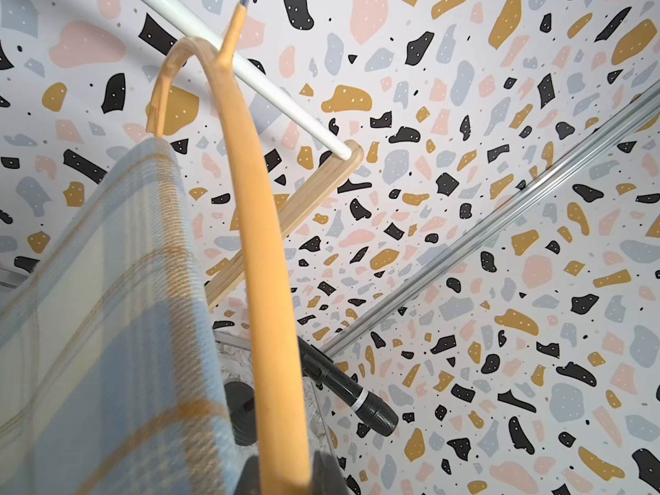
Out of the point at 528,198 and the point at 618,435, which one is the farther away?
the point at 528,198
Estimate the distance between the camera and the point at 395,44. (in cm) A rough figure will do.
roughly 49 centimeters
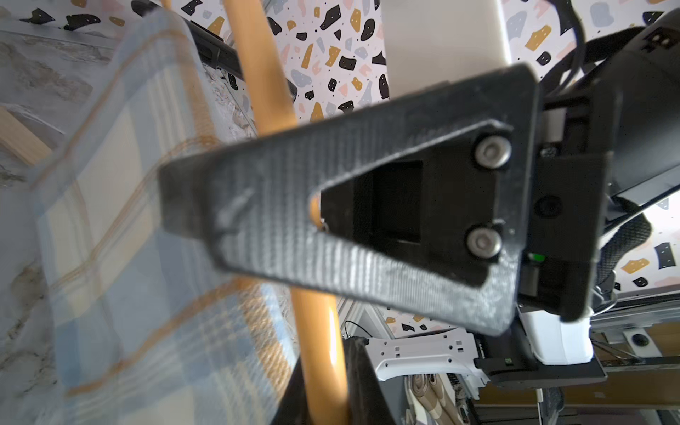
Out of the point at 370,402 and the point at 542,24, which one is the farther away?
the point at 542,24
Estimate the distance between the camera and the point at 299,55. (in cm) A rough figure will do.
roughly 62 centimeters
